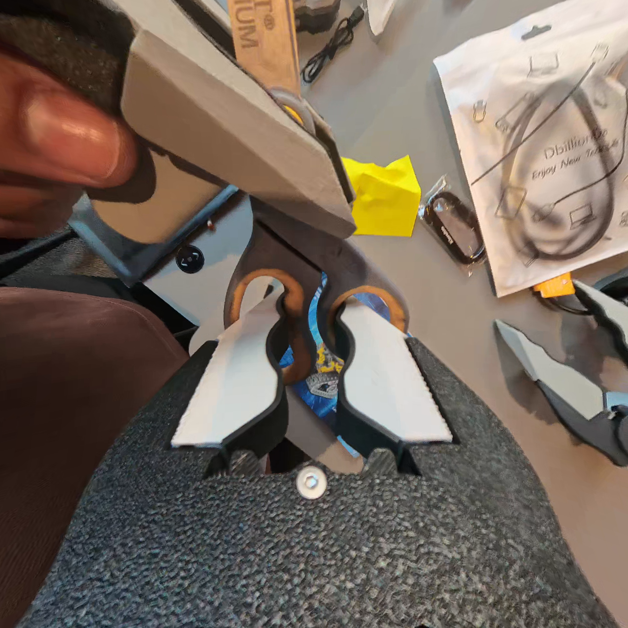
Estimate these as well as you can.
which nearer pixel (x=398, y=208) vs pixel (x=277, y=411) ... pixel (x=277, y=411)
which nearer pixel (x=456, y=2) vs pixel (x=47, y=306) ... pixel (x=47, y=306)
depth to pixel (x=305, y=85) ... 310 mm
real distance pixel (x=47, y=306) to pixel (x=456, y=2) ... 522 mm
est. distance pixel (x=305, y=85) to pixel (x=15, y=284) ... 400 mm
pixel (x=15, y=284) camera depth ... 294 mm
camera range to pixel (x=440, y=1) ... 301 mm
